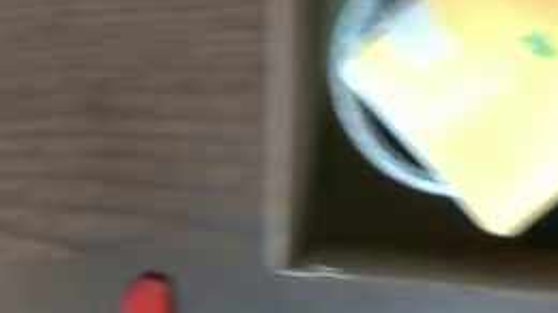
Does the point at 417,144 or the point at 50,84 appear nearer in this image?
the point at 417,144

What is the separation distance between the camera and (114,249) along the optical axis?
353 mm

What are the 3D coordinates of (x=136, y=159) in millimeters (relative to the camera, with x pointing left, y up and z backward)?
(71, -2, -351)

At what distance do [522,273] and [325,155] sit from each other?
0.361ft

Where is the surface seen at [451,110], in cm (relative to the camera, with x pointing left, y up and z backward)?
(-5.3, 1.4, -21.7)

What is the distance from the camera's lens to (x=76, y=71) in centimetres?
35.8

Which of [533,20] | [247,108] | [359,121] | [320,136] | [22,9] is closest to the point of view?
[533,20]

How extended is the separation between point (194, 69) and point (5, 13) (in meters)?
0.10

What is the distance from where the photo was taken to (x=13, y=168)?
364 millimetres

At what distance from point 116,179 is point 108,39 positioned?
68 mm

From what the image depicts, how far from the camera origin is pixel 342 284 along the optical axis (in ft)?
1.08

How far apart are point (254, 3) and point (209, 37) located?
0.088 feet

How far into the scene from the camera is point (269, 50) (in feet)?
1.10

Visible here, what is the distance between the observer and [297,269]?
237 mm

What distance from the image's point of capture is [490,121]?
0.21 m

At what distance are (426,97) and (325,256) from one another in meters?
0.08

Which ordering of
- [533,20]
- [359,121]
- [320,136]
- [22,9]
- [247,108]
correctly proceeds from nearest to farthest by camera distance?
[533,20], [359,121], [320,136], [247,108], [22,9]

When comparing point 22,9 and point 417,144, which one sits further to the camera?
point 22,9

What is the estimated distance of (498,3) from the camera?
0.707 ft

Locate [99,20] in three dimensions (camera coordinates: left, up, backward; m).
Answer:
(0.088, 0.066, -0.355)

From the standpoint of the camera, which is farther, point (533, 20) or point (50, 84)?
point (50, 84)

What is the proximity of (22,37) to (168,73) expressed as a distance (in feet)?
0.26

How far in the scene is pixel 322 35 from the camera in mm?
307
